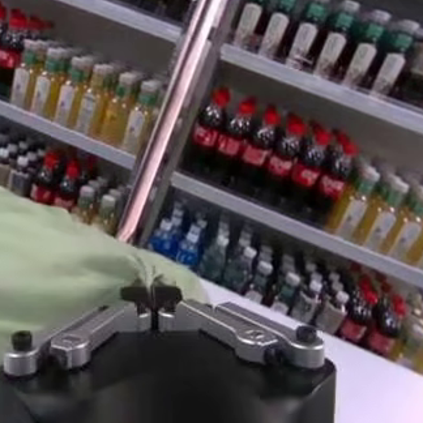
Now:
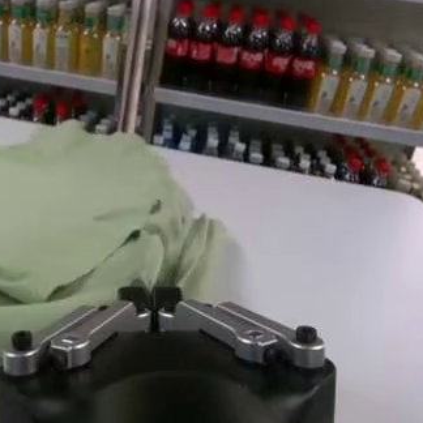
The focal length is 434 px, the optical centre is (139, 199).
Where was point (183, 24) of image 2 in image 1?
[216, 114]
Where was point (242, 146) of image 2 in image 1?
[252, 252]
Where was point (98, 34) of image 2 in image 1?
[127, 105]
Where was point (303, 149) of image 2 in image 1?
[315, 267]
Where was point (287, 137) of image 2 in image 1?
[299, 249]
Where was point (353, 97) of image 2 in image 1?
[379, 228]
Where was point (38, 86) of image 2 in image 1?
[53, 141]
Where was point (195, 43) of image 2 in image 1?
[224, 136]
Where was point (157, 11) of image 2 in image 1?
[192, 96]
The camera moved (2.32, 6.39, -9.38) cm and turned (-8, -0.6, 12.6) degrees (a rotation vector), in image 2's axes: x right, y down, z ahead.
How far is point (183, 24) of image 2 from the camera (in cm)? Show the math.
In image 1: (216, 114)
Lens distortion: small
Corrected for the turn = (216, 114) rotated by (8, 0.6, -12.6) degrees = (196, 33)
Disparity in x = 196 - 183 = 13 px
Pixels from centre = 196 - 139 = 57 px
Depth = (focal length * move right - pixels from centre * move ahead) / disparity = (434 * 2.32 - 57 * (-9.38)) / 13 = (1006.88 - (-534.66)) / 13 = 1541.54 / 13 = 118.6 cm
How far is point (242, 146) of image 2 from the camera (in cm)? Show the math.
In image 1: (252, 252)
Lens distortion: small
Corrected for the turn = (252, 252) rotated by (8, 0.6, -12.6) degrees = (259, 165)
Disparity in y = 165 - 146 = 19 px
Pixels from centre = 165 - 199 = -34 px
Depth = (focal length * move down - pixels from centre * move ahead) / disparity = (434 * 6.39 - (-34) * (-9.38)) / 19 = (2773.26 - 318.92) / 19 = 2454.34 / 19 = 129.2 cm
